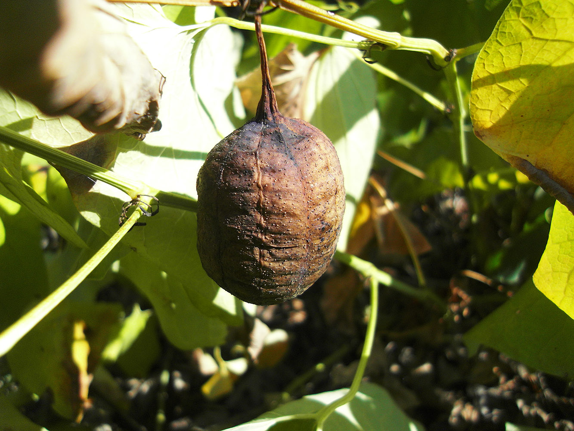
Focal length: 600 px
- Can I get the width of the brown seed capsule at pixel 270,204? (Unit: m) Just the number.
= 0.034
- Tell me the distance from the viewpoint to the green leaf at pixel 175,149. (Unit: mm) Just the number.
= 177
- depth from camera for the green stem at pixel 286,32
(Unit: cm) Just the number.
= 16.1
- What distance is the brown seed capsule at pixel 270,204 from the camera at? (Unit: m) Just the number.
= 0.139
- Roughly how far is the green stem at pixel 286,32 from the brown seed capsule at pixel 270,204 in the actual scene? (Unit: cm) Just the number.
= 5.2
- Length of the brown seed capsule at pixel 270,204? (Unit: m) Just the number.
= 0.067
